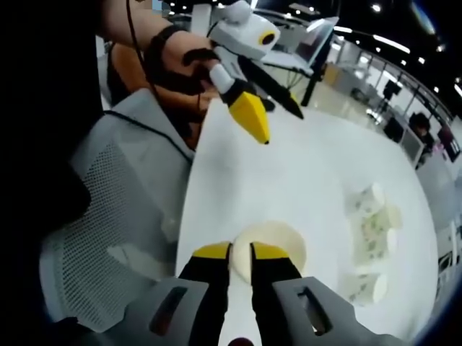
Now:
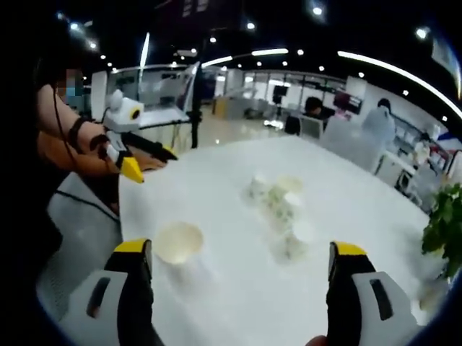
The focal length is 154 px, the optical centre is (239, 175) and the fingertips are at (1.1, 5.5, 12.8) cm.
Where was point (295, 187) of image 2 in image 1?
[397, 224]
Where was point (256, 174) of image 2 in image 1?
[373, 184]
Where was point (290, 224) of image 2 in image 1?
[374, 266]
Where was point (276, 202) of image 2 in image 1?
[371, 228]
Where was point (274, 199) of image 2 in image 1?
[371, 223]
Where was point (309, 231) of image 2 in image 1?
[384, 290]
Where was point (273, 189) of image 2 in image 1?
[378, 212]
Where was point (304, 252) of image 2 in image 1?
[364, 307]
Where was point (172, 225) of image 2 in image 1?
[271, 222]
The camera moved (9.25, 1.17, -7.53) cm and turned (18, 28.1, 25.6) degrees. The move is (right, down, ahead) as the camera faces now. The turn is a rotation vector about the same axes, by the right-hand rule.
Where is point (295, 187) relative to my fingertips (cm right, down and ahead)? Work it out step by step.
In image 1: (397, 224)
Lens distortion: too large to triangulate
Estimated depth ≈ 34.9 cm
Right of the camera ≈ 13.5 cm
Down from the camera ≈ 3.0 cm
From the fingertips = (right, down, depth) − fingertips = (13.5, 3.0, 34.9) − (1.1, 5.5, 12.8) = (12.4, -2.5, 22.1) cm
Between the fingers? no
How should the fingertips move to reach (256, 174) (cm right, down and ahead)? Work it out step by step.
In image 1: (373, 184)
Lens distortion: too large to triangulate
Estimated depth ≈ 38.1 cm
Right of the camera ≈ 4.4 cm
Down from the camera ≈ -0.3 cm
From the fingertips = (right, down, depth) − fingertips = (4.4, -0.3, 38.1) − (1.1, 5.5, 12.8) = (3.3, -5.8, 25.3) cm
Between the fingers? no
